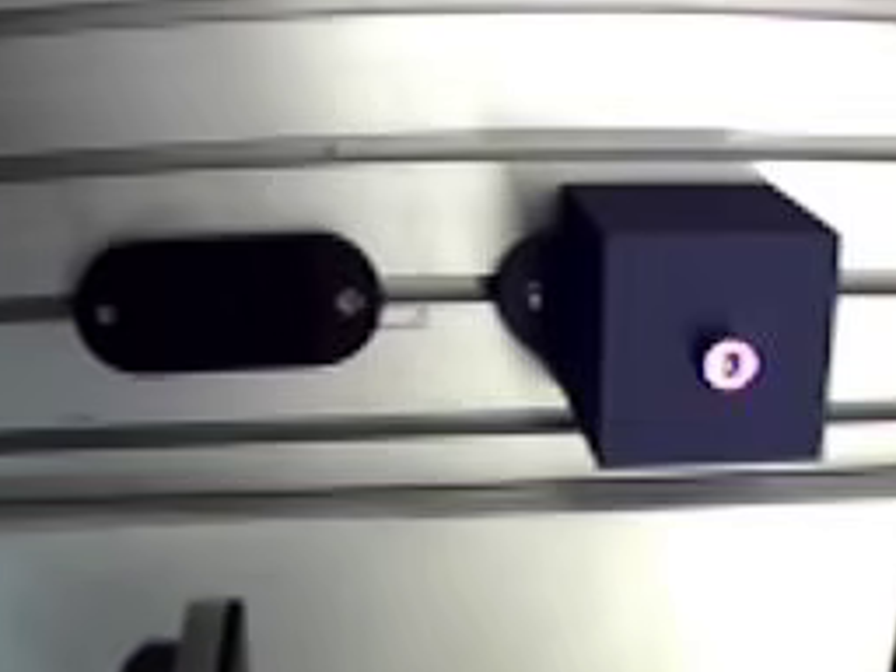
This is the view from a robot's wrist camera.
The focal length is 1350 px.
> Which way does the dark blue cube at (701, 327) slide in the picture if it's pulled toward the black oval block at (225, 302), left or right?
left
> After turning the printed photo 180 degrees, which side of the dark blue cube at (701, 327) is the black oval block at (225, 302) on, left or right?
right
